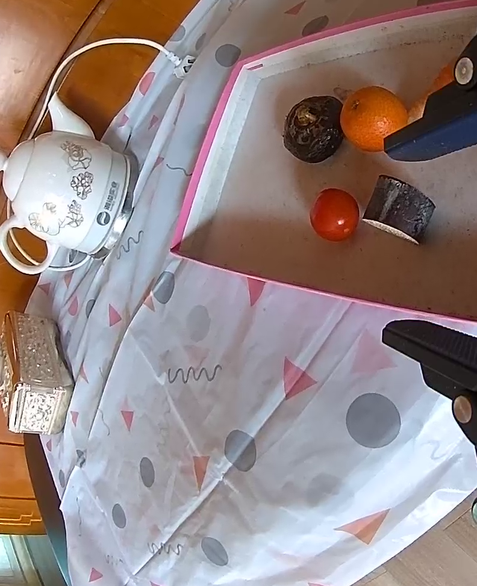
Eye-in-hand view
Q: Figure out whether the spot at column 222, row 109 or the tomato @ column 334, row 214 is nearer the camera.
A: tomato @ column 334, row 214
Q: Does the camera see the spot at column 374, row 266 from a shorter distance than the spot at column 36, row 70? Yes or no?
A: yes
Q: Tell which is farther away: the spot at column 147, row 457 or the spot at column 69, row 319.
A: spot at column 69, row 319
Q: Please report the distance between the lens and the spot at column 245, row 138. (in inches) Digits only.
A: 11.8
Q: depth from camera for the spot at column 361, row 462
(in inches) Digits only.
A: 7.1
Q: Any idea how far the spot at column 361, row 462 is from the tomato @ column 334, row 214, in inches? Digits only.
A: 5.4
